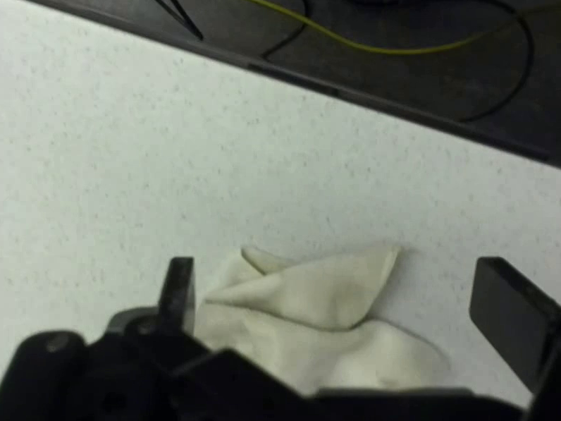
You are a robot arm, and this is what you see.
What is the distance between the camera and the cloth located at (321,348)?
About 15.3 inches.

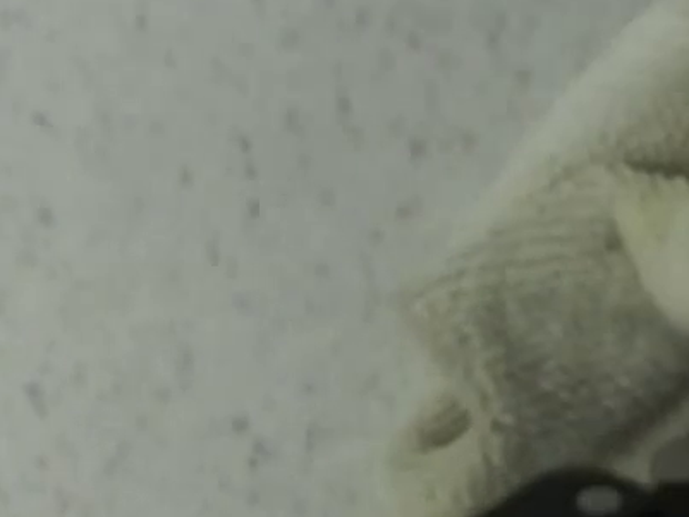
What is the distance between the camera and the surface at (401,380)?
About 7.2 inches.

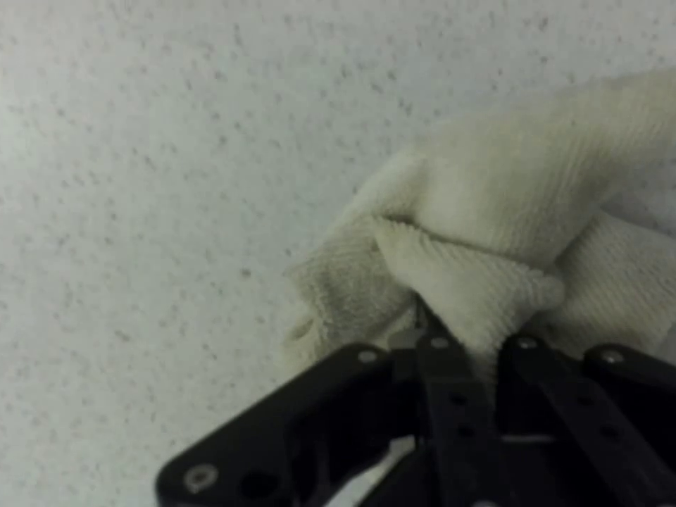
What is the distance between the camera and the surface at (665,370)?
About 4.4 inches.

